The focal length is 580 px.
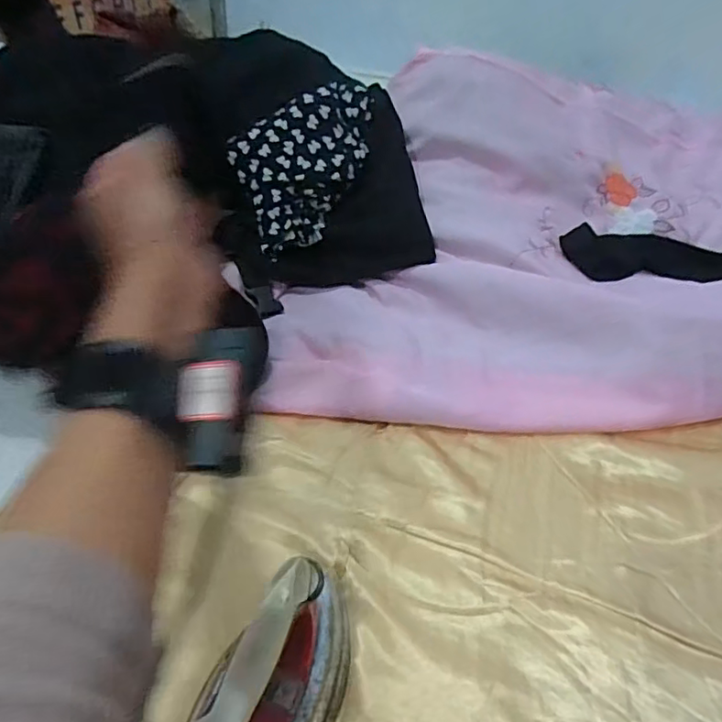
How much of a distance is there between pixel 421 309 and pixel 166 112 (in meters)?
0.508

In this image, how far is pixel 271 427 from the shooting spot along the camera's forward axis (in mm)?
615

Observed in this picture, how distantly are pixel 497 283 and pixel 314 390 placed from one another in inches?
11.43

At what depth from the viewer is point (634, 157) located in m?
0.938

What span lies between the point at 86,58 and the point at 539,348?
1337mm

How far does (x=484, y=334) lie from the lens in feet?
2.321

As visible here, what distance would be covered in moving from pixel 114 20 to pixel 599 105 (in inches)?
34.09

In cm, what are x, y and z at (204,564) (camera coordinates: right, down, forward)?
(-13.0, 17.0, 48.7)

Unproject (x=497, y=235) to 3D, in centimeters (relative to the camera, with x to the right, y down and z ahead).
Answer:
(19.0, -17.4, 80.9)

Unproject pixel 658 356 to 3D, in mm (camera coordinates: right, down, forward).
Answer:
(328, -5, 644)

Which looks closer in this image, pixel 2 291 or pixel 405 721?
pixel 405 721

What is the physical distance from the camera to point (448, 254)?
79.8cm

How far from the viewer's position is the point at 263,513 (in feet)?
1.748

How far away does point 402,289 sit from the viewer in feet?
2.542

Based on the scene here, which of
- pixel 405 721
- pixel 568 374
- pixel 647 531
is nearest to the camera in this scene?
pixel 405 721

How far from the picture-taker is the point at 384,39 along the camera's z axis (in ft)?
5.915

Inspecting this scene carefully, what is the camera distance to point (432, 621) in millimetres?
459

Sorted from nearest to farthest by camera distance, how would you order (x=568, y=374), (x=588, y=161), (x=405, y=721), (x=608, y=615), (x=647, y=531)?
(x=405, y=721) < (x=608, y=615) < (x=647, y=531) < (x=568, y=374) < (x=588, y=161)

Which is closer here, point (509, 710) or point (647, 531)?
point (509, 710)

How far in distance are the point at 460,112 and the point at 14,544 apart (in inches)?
31.01

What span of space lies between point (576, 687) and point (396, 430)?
28.5 centimetres

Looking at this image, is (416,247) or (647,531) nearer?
(647,531)

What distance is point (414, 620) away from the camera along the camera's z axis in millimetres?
464
